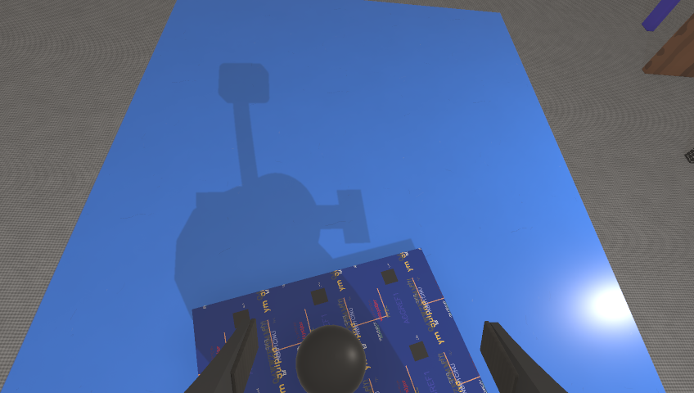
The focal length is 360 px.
Do you need to move left to be aligned with the ball? (Y/N)
=> Y.
Check whether the book sits less than 10 inches away from the jaw tips. (Y/N)
=> Y.
Along the gripper's forward direction, how far do the fingertips have left to the ball? Give it in inches. Round it.
=> Approx. 3 inches.
